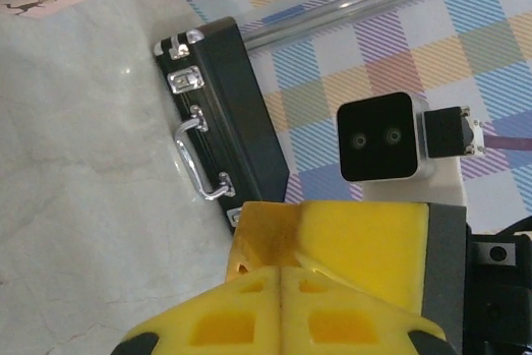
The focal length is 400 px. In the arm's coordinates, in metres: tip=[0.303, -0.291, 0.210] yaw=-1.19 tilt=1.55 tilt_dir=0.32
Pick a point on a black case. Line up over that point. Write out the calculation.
Black case: at (204, 65)
Going straight down, the gripper lands: left of the image
Offset right in the image ≈ 0.048 m
Offset up in the image ≈ 0.390 m
Image right, in the arm's axes = (cos(yaw), sin(yaw)) = (cos(-1.19), sin(-1.19)) = (0.372, -0.928)
Image up, in the arm's axes = (-sin(yaw), cos(yaw)) = (0.928, 0.372)
Move = offset right × image right + offset up × image up = 0.048 × (0.372, -0.928) + 0.390 × (0.928, 0.372) = (0.380, 0.101) m
New position = tip + move = (0.303, -0.291) + (0.380, 0.101) = (0.683, -0.190) m
Length of the move = √(0.380² + 0.101²) = 0.393 m
Lined up before moving (within 0.02 m)? 0.393 ≥ 0.02, so no
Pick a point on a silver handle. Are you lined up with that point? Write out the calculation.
Silver handle: at (195, 122)
Going straight down, the gripper lands: left of the image
Offset right in the image ≈ 0.104 m
Offset up in the image ≈ 0.367 m
Image right, in the arm's axes = (cos(yaw), sin(yaw)) = (cos(-1.19), sin(-1.19)) = (0.372, -0.928)
Image up, in the arm's axes = (-sin(yaw), cos(yaw)) = (0.928, 0.372)
Move = offset right × image right + offset up × image up = 0.104 × (0.372, -0.928) + 0.367 × (0.928, 0.372) = (0.379, 0.040) m
New position = tip + move = (0.303, -0.291) + (0.379, 0.040) = (0.682, -0.251) m
Length of the move = √(0.379² + 0.040²) = 0.381 m
Lined up (within 0.02 m)? 0.381 ≥ 0.02, so no
